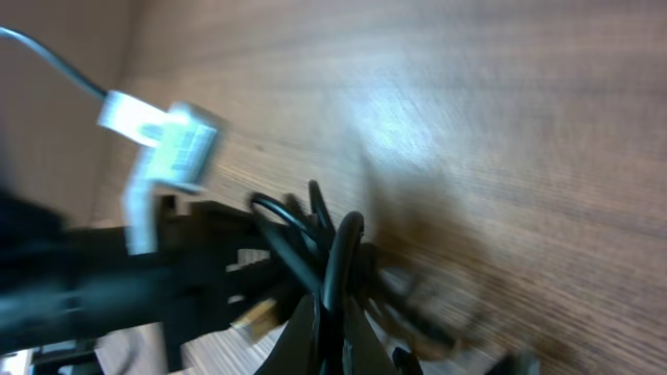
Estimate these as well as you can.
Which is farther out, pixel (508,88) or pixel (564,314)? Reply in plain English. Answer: Of the two, pixel (508,88) and pixel (564,314), the farther is pixel (508,88).
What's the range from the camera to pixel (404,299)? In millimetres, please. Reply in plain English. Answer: Relative to the camera, pixel (404,299) sits at a depth of 218 mm.
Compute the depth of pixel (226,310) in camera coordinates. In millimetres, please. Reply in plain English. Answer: The distance between the lens and pixel (226,310) is 185 mm.
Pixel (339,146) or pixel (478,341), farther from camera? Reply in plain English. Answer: Between pixel (339,146) and pixel (478,341), the more distant from the lens is pixel (339,146).
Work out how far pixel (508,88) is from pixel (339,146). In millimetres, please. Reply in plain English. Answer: As the crow flies, pixel (508,88) to pixel (339,146) is 125 mm.
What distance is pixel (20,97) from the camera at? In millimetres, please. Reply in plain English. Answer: The camera is separated from pixel (20,97) by 604 mm.
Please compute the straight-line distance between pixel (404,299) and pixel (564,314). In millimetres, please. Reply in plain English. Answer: In the real scene, pixel (404,299) and pixel (564,314) are separated by 87 mm, point to point.
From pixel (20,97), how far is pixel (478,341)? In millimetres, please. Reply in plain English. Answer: Taking depth into account, pixel (20,97) and pixel (478,341) are 804 mm apart.
